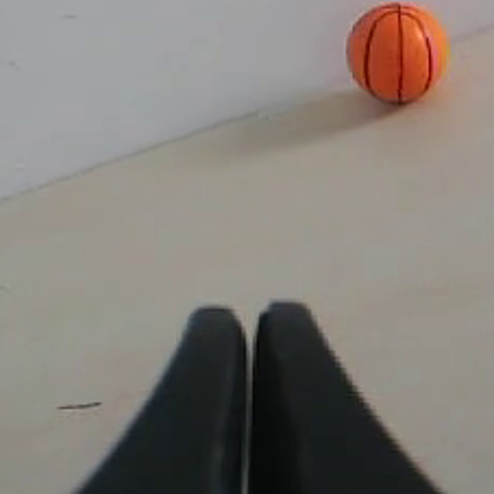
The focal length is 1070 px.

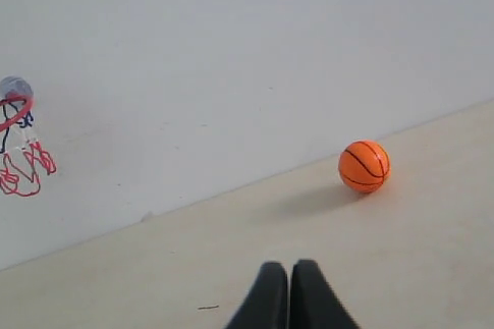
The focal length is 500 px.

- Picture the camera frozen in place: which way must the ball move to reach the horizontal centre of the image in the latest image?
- left
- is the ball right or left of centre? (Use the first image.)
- right
